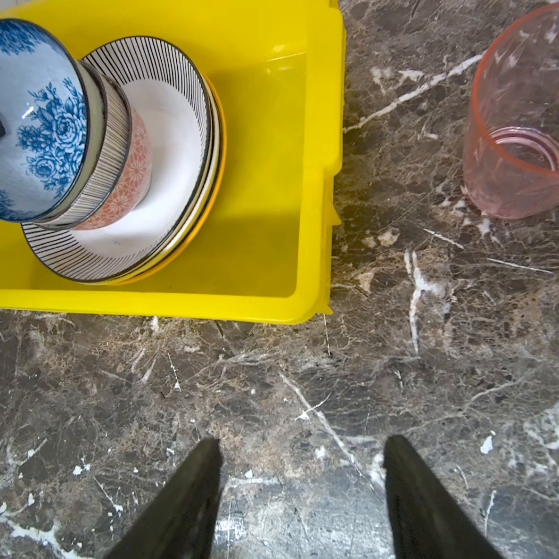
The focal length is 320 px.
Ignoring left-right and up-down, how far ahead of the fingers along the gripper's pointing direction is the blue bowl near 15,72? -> 19.3cm
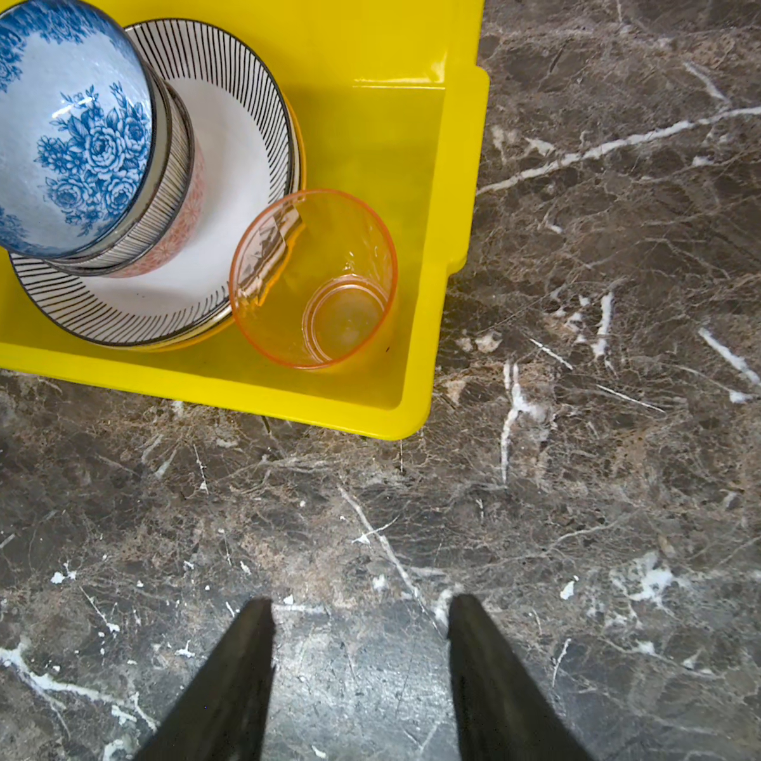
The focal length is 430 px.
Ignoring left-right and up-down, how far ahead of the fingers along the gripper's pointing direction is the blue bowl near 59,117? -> 22.6cm
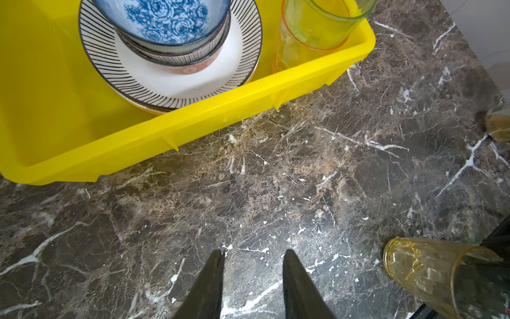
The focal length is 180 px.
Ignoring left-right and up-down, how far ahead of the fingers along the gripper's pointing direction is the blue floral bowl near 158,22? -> 17.1cm
